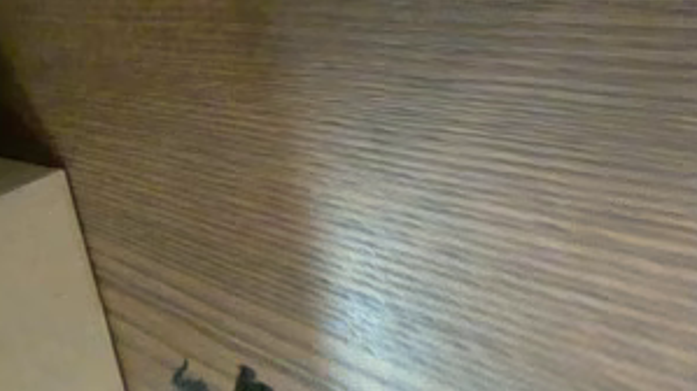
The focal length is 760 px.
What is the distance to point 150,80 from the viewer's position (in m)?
0.169

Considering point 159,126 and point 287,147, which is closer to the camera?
point 287,147

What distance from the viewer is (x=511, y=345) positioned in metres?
0.139

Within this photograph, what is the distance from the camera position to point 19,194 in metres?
0.198

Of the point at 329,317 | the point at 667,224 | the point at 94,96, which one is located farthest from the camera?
the point at 94,96

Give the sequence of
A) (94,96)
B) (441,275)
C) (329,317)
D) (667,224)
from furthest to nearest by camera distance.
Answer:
1. (94,96)
2. (329,317)
3. (441,275)
4. (667,224)

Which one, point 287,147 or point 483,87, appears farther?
point 287,147

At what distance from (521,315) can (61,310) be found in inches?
5.43

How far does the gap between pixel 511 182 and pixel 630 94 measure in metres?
0.024

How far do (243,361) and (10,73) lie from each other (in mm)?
106

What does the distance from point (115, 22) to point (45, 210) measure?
6.6 cm

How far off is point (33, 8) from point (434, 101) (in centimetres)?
11.8

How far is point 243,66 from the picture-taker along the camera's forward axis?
150mm

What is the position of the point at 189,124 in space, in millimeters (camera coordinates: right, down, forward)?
(-36, -16, 167)

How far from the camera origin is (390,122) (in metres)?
0.134

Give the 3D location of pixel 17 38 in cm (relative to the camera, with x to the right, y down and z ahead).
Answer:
(-9.2, -4.4, 19.8)

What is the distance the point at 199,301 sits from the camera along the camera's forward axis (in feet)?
0.633

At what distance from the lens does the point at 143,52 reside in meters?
0.167

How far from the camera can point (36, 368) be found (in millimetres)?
210

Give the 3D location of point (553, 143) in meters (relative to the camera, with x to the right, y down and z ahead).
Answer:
(0.030, -0.008, 0.118)

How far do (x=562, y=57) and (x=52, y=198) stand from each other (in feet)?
0.489

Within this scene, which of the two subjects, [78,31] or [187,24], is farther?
[78,31]

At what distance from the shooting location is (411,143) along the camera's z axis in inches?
5.26
